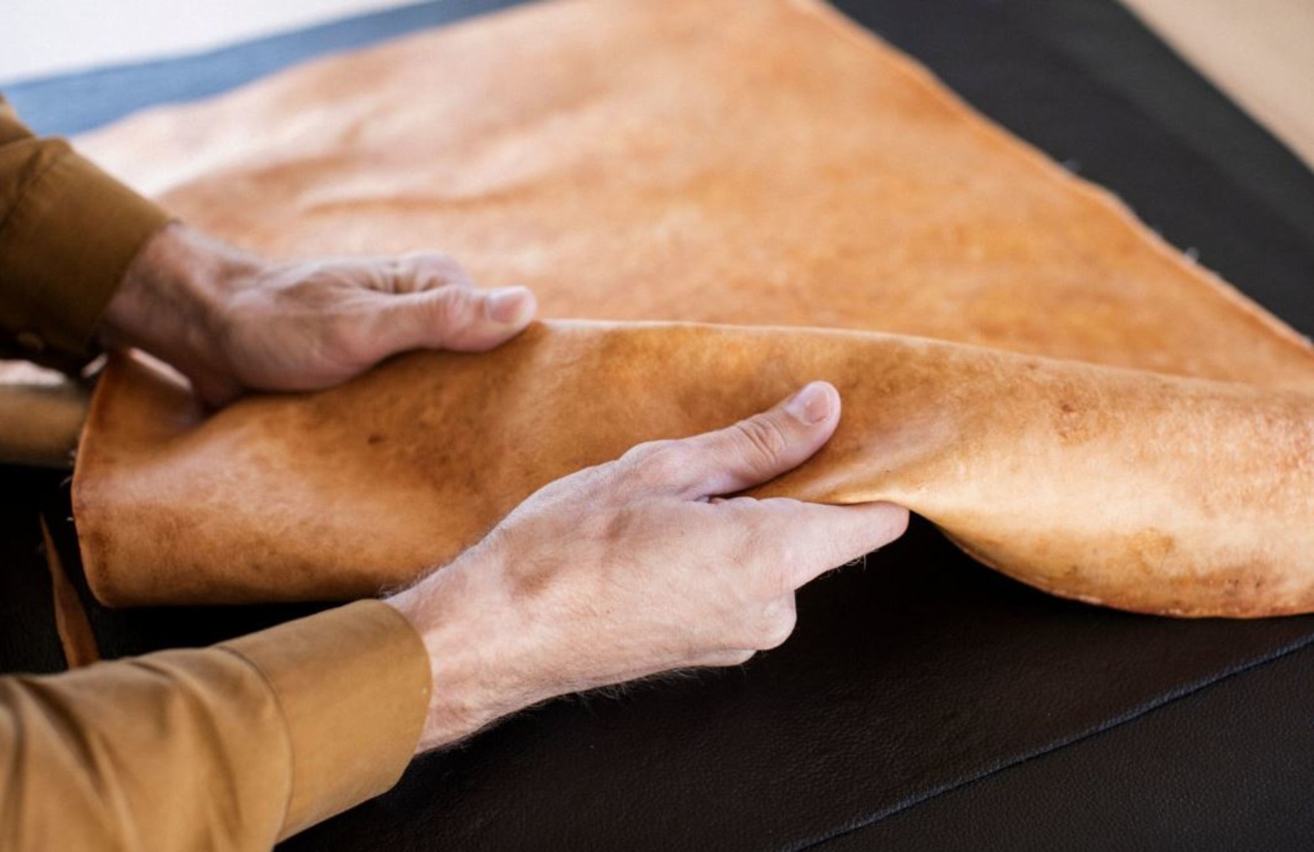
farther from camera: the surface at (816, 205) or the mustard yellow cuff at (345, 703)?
surface at (816, 205)
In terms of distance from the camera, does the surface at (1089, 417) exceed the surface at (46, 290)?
No.
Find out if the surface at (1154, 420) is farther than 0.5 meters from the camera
Yes.
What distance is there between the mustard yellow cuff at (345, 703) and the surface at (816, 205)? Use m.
0.428
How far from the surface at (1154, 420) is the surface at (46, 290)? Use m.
0.516
